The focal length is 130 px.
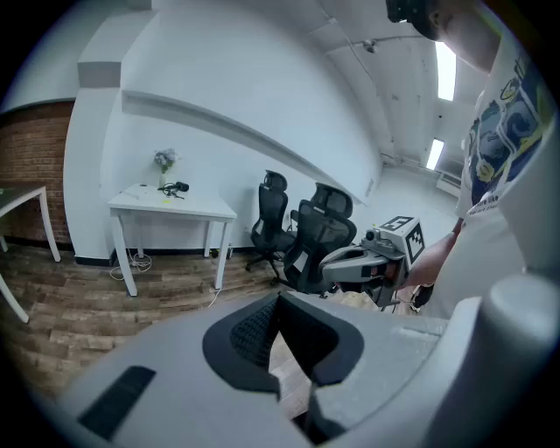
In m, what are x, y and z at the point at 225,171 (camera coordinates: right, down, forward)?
(-0.582, -0.550, 1.305)

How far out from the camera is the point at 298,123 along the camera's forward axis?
1423 millimetres

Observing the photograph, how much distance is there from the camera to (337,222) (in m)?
0.835

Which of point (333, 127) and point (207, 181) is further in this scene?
point (333, 127)

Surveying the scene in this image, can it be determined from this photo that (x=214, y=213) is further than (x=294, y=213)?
No

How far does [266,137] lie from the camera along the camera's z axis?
132.9 cm

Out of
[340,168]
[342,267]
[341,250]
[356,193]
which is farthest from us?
[356,193]

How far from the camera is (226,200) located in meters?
1.443

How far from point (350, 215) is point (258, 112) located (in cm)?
131.2

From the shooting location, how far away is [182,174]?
1050mm

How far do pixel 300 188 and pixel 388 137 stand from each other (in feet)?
9.798

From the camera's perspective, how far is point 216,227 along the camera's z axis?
1.487 metres

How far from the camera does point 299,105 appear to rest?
1318mm

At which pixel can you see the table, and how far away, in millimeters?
(175,206), 694 millimeters

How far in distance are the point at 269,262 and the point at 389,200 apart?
4264 millimetres

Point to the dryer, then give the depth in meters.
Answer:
(180,186), 1.001 meters

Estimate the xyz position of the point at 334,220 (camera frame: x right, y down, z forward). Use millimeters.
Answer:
(367, -21, 847)

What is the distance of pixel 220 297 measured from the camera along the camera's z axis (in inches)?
42.65

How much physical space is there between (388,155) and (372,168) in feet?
2.878
